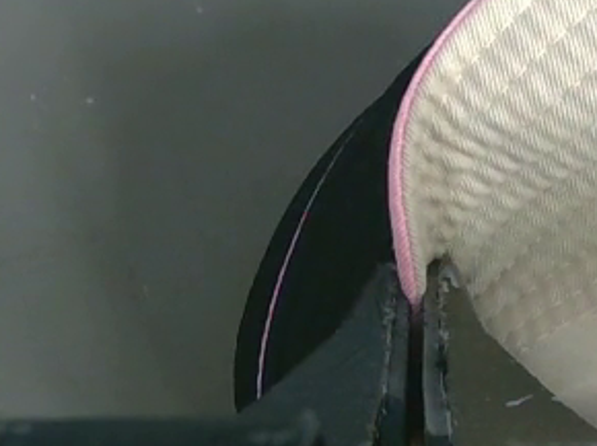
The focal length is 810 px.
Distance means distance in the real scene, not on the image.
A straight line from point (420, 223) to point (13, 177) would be 12.7 cm long.
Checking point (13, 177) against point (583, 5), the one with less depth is point (583, 5).
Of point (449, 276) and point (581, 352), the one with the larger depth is point (581, 352).
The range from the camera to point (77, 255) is 22.8 cm.
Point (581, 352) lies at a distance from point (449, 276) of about 5.3 cm.
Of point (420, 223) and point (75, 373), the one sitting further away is point (75, 373).
